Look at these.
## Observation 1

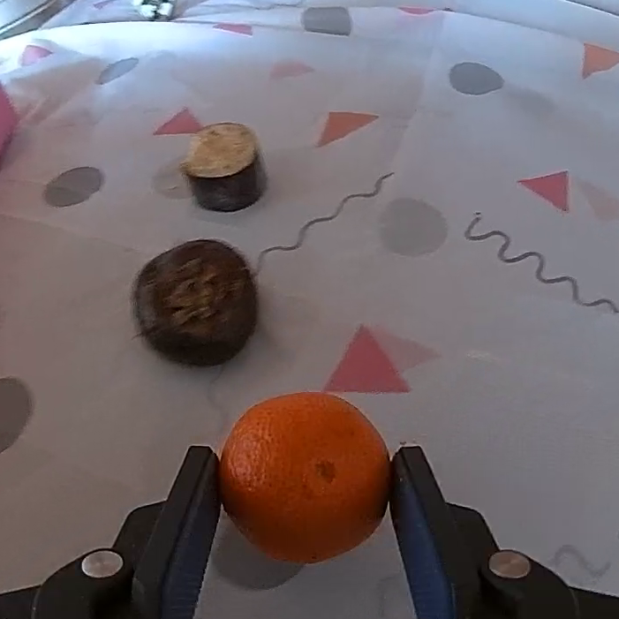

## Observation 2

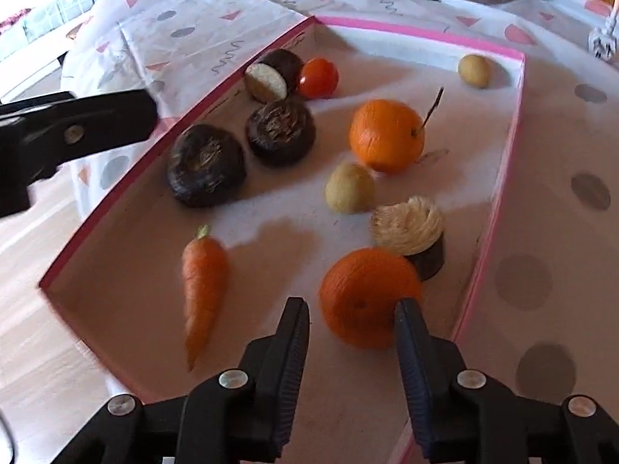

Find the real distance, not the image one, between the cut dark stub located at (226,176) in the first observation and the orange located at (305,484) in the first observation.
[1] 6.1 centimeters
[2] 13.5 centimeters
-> [2]
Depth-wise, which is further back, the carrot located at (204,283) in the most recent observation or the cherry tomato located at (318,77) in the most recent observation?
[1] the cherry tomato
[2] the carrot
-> [1]
